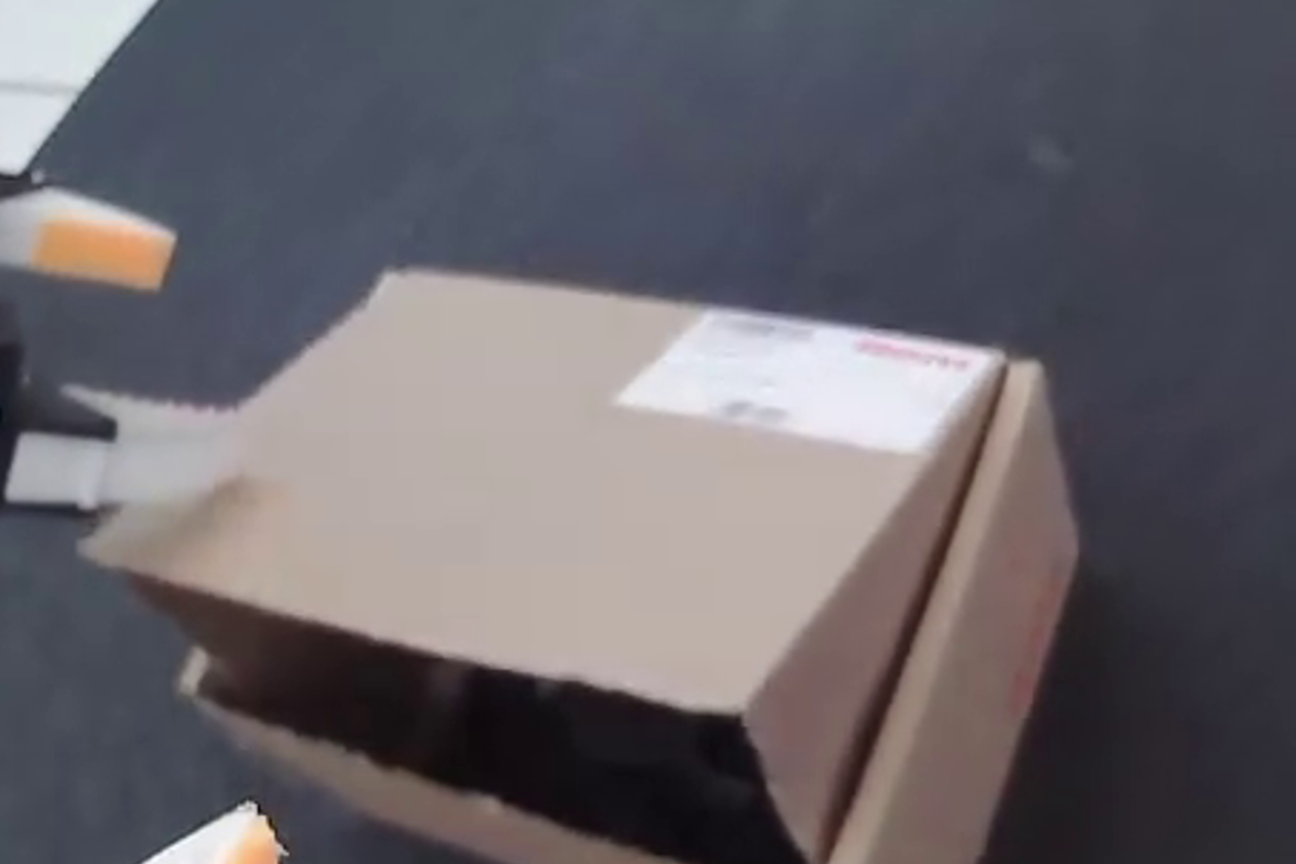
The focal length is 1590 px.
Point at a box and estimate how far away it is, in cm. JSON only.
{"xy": [648, 602], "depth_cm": 29.0}
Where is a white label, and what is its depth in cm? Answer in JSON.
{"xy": [856, 387], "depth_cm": 33.1}
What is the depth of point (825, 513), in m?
0.301
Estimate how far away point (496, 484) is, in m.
0.326
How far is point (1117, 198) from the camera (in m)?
0.453
